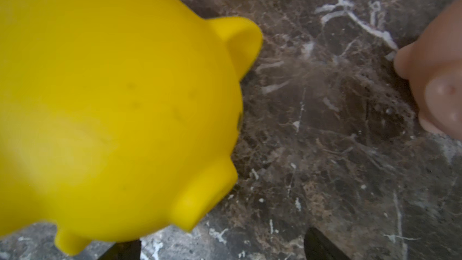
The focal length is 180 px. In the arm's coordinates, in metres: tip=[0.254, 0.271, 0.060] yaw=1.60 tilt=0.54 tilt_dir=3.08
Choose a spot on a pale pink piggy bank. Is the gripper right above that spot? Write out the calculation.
Pale pink piggy bank: at (424, 60)
Going straight down, the gripper lands at: (219, 209)
Error right in the image ≈ 0.134 m
Error up in the image ≈ 0.100 m
Image right, in the arm's axes = (cos(yaw), sin(yaw)) = (cos(1.60), sin(1.60)) = (-0.029, 1.000)
Image up, in the arm's axes = (-sin(yaw), cos(yaw)) = (-1.000, -0.029)
Move = error right · image right + error up · image up = 0.134 · (-0.029, 1.000) + 0.100 · (-1.000, -0.029) = (-0.104, 0.131) m
Target = tip + move = (0.254, 0.271) + (-0.104, 0.131) = (0.150, 0.402) m
Length of the move = √((-0.104)² + 0.131²) = 0.167 m
Lined up (within 0.02 m)? 0.167 ≥ 0.02, so no
